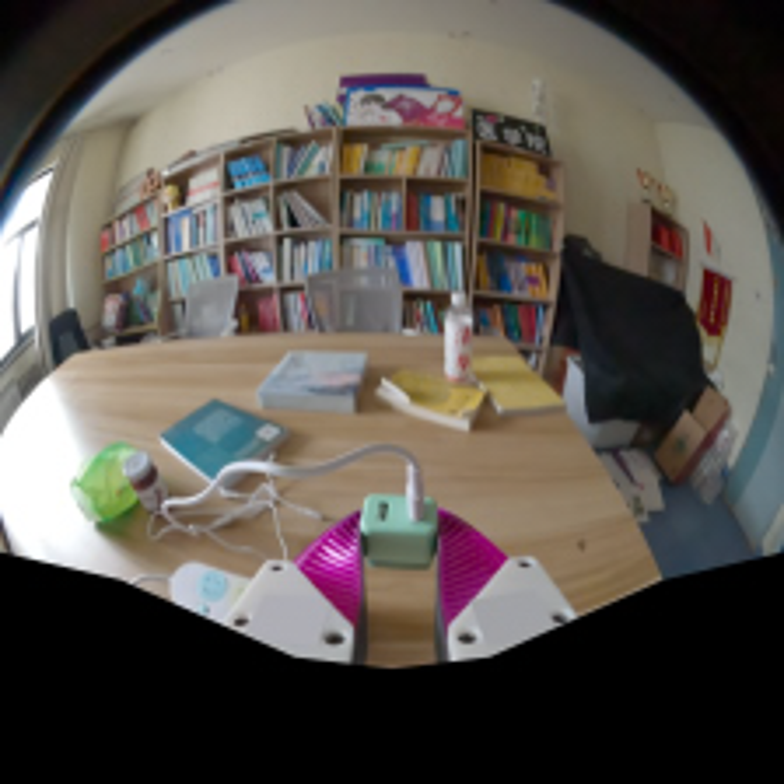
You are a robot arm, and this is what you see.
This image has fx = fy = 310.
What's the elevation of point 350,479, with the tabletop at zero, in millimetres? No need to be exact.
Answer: Approx. 0 mm
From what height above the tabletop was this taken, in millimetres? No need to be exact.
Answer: Approx. 345 mm
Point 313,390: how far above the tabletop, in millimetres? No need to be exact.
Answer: Approx. 44 mm
